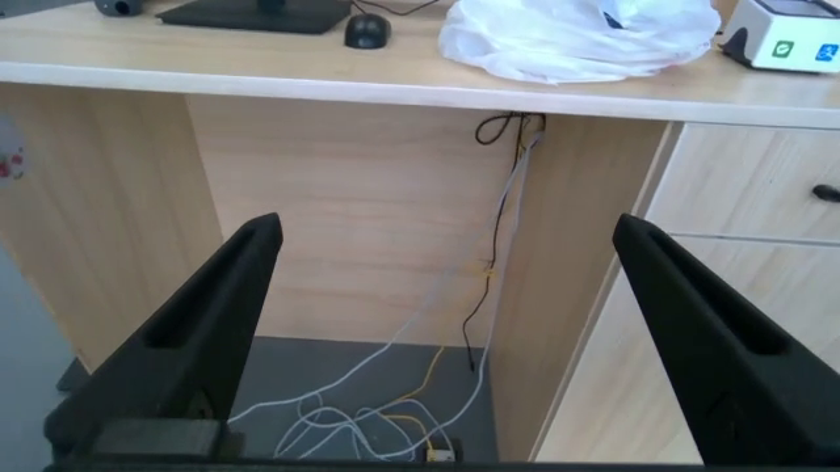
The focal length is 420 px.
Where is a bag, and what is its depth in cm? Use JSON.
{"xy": [576, 37], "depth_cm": 39.9}
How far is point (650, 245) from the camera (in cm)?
11.4
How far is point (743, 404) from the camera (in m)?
0.08
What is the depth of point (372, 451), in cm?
108.9
